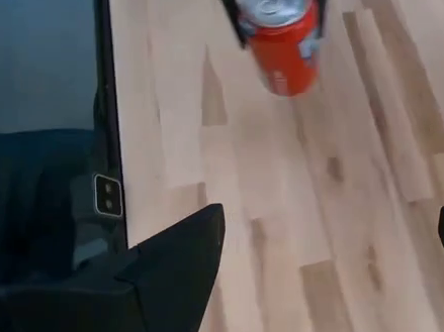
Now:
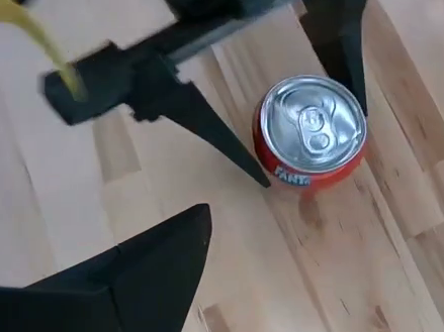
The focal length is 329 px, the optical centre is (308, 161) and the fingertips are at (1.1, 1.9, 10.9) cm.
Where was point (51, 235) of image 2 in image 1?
[165, 154]
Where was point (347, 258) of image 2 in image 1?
[355, 207]
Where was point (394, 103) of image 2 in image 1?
[409, 107]
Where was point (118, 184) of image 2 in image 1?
[211, 129]
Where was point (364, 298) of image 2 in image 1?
[362, 237]
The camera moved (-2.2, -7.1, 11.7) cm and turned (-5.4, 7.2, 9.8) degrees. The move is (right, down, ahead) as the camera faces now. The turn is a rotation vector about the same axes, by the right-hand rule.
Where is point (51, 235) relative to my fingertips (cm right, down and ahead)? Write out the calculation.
In image 1: (165, 154)
Lens distortion: small
With the camera's turn undone = (165, 154) rotated by (5.4, -7.2, -9.8) degrees = (111, 151)
Disparity in y = 151 − 235 = -84 px
Pixels from centre = 151 − 161 = -10 px
Depth = (focal length × move down − pixels from centre × move ahead) ÷ disparity = (329 × (-7.1) − (-10) × 11.7) ÷ (-84) = (-2335.9 − (-117)) ÷ (-84) = -2218.9 ÷ (-84) = 26.4 cm
Right of the camera ≈ -21.0 cm
Down from the camera ≈ 6.0 cm
Offset = (right, down, depth) − fingertips = (-21.0, 6.0, 26.4) − (1.1, 1.9, 10.9) = (-22.1, 4.1, 15.5) cm
Between the fingers? no
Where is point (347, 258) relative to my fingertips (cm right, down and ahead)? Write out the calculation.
In image 1: (355, 207)
Lens distortion: small
With the camera's turn undone = (355, 207) rotated by (5.4, -7.2, -9.8) degrees = (318, 170)
Disparity in y = 170 − 258 = -88 px
Pixels from centre = 170 − 161 = 9 px
Depth = (focal length × move down − pixels from centre × move ahead) ÷ disparity = (329 × (-7.1) − 9 × 11.7) ÷ (-88) = (-2335.9 − 105.3) ÷ (-88) = -2441.2 ÷ (-88) = 27.7 cm
Right of the camera = (x − centre x) × depth ÷ focal length = (347 − 308) × 27.7 ÷ 329 = 3.3 cm
Down from the camera = (y − centre y) × depth ÷ focal length = (258 − 161) × 27.7 ÷ 329 = 8.2 cm
Offset = (right, down, depth) − fingertips = (3.3, 8.2, 27.7) − (1.1, 1.9, 10.9) = (2.2, 6.3, 16.8) cm
Between the fingers? no
